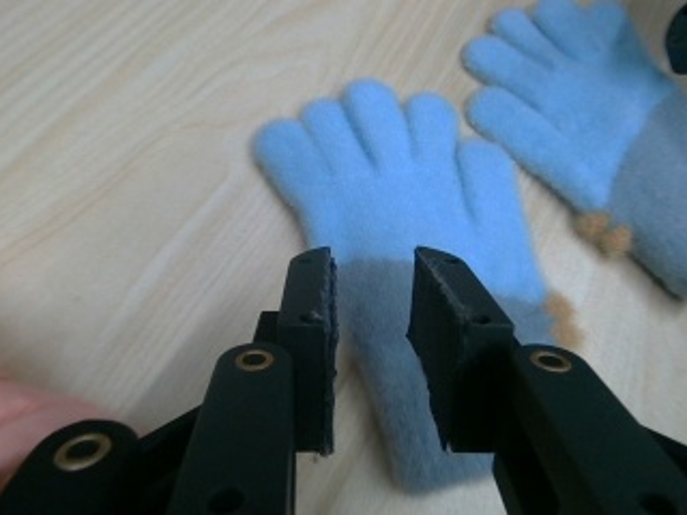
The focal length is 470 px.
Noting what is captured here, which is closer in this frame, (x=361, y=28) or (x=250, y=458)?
(x=250, y=458)

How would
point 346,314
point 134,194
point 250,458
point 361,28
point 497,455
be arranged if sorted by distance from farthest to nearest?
point 361,28 → point 134,194 → point 346,314 → point 497,455 → point 250,458

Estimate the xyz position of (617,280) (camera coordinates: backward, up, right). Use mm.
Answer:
(-162, -8, 94)

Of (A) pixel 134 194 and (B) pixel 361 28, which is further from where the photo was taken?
(B) pixel 361 28

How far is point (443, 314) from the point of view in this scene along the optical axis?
0.276 feet

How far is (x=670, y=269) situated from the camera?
0.510ft

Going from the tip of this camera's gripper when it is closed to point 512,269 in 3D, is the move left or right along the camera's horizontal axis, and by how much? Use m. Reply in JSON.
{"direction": "right", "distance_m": 0.047}

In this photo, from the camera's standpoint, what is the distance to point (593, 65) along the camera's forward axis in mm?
192

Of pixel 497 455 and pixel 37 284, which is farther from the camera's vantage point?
pixel 37 284

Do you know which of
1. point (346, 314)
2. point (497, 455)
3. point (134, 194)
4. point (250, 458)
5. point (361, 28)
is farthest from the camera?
point (361, 28)

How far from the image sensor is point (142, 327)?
13.5 centimetres

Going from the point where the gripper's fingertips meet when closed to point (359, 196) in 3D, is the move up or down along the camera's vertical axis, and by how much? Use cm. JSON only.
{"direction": "up", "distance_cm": 2.8}

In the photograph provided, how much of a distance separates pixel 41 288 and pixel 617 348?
18.0cm

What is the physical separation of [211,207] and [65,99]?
0.223 feet

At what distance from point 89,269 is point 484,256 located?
12.3cm

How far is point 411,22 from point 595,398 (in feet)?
0.59

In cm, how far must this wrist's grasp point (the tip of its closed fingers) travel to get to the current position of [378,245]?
3.3

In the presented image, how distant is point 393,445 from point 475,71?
148 millimetres

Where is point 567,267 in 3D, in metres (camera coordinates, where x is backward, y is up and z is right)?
(-0.161, -0.003, 0.077)

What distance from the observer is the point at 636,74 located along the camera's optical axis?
190 mm

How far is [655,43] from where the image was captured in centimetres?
21.1

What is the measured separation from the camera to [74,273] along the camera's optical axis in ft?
0.45

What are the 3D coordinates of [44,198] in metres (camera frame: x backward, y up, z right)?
(-0.146, 0.019, -0.096)

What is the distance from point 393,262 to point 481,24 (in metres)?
0.13

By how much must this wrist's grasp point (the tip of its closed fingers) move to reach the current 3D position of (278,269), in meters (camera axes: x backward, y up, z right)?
(-0.034, 0.004, -0.028)

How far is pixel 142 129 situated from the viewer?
161mm

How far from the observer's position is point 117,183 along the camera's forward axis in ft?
0.50
